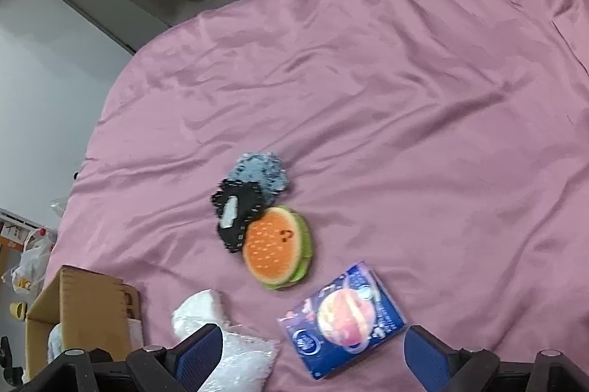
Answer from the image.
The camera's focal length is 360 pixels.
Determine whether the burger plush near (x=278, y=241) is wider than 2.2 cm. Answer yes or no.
yes
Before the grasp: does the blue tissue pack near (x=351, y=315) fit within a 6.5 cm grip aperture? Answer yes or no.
yes
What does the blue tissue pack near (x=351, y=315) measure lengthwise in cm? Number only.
7.0
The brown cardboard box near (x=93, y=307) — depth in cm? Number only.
30.0
